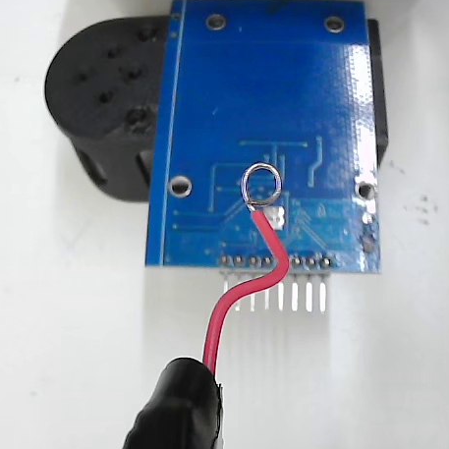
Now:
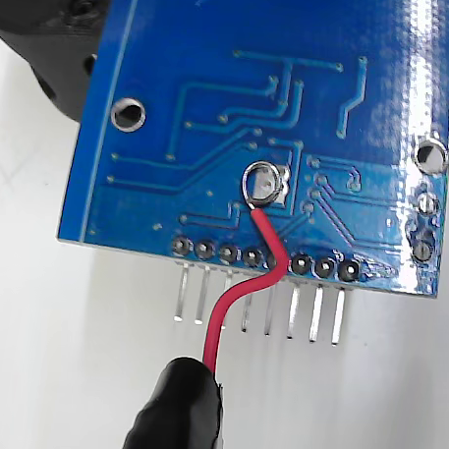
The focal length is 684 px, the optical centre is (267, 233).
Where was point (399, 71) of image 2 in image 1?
[341, 141]
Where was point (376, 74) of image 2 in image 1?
[328, 145]
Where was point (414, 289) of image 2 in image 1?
[366, 269]
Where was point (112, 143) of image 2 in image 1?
[173, 205]
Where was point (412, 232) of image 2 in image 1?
[360, 236]
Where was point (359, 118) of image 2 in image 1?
[320, 173]
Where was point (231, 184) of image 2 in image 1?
[249, 221]
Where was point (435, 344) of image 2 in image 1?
[392, 324]
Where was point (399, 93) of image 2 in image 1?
[342, 155]
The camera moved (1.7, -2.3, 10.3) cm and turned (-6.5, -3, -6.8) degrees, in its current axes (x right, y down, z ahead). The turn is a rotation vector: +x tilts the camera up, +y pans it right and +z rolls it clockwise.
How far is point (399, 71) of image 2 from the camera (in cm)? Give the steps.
Same point in image 1: (341, 141)
Lens distortion: too large to triangulate
Depth ≈ 15.7 cm
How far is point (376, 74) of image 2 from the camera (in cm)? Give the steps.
Same point in image 1: (328, 145)
Lens distortion: too large to triangulate
Depth ≈ 15.7 cm
